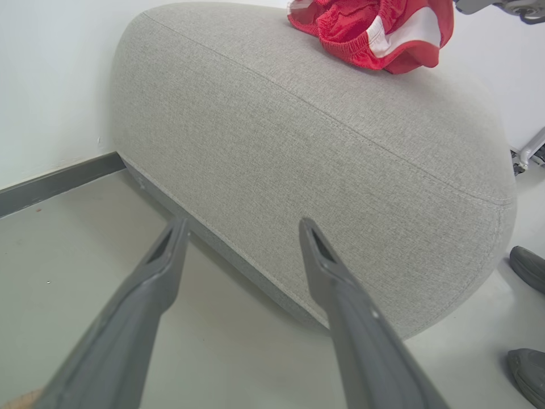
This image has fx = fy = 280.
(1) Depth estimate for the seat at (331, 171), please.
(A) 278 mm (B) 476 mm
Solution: (A) 278 mm
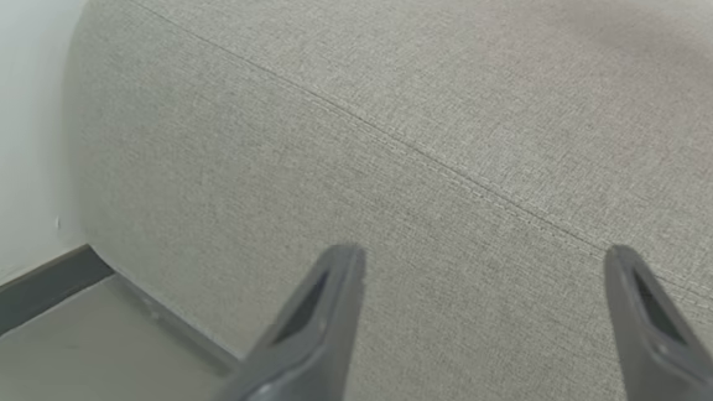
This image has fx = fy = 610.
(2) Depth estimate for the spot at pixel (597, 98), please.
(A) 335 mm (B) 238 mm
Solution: (A) 335 mm
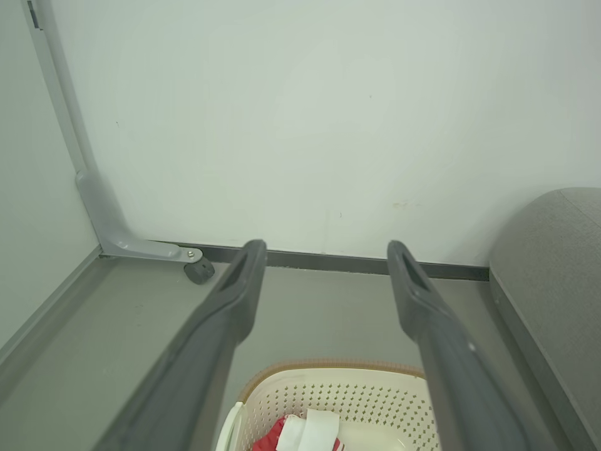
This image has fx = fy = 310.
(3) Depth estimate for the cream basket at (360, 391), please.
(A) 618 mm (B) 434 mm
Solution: (B) 434 mm
